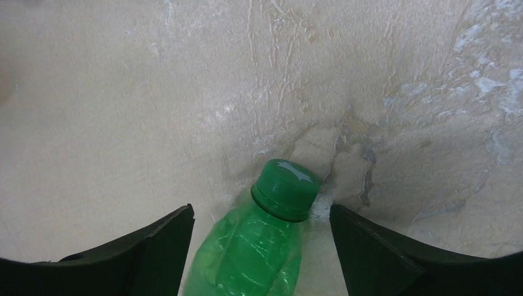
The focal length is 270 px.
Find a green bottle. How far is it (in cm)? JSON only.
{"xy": [247, 258], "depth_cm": 13.1}
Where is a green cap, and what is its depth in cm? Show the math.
Location: (285, 188)
Edge pixels: (259, 176), (312, 203)
Apparent span = √((312 − 259)² + (203 − 176)²) = 59 px
Actual span ≈ 3.1 cm
Distance from the camera = focal length × actual span ÷ apparent span = 270 × 3.1 ÷ 59 = 14.2 cm
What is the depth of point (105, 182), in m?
0.202
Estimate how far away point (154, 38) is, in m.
0.152
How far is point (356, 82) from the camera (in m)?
0.127
